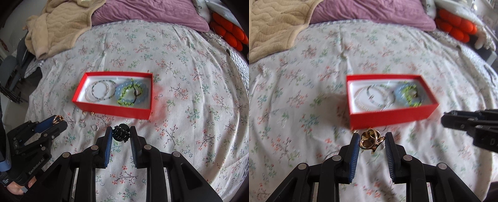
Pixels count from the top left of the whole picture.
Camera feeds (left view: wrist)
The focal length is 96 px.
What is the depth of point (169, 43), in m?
0.29
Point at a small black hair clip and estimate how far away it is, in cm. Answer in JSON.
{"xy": [121, 133], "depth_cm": 12.0}
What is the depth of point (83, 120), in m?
0.25
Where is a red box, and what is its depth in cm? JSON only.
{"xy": [112, 111], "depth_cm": 20.9}
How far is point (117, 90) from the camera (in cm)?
21.9
